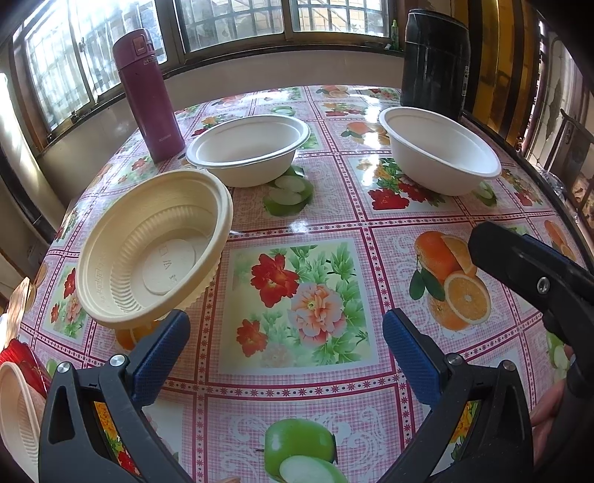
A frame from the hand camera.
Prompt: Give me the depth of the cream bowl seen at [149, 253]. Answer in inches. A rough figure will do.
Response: 7 in

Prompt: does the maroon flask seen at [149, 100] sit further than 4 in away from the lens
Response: Yes

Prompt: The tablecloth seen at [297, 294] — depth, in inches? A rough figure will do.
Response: 6 in

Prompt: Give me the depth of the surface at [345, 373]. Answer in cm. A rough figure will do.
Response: 12 cm

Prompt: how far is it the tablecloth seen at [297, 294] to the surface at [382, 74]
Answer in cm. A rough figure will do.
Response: 130 cm

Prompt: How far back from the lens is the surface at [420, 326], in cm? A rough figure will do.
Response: 13 cm

